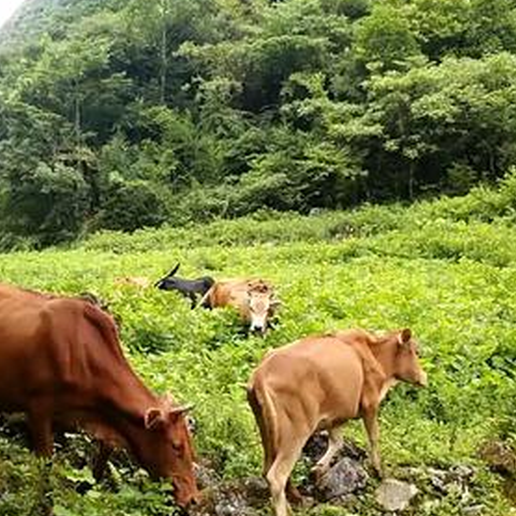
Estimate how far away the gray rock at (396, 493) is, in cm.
680.9
